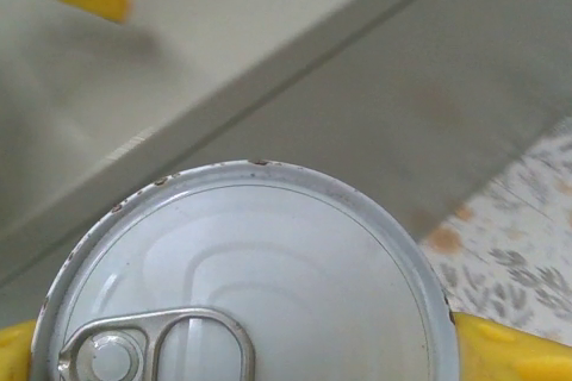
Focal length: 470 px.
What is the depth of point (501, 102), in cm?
34.7
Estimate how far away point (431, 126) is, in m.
0.297
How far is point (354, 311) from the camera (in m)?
0.083
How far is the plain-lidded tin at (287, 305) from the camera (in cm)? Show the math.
Real size: about 7.2 cm
Endpoints: (44, 305), (446, 305)
Size in pixels = 446 - 44 = 402 px
Depth = focal length * real size / size in pixels = 470 * 7.2 / 402 = 8.4 cm
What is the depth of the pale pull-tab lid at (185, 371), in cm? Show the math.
Real size: about 3.4 cm
Endpoints: (60, 371), (254, 371)
Size in pixels = 254 - 60 = 194 px
Depth = focal length * real size / size in pixels = 470 * 3.4 / 194 = 8.2 cm
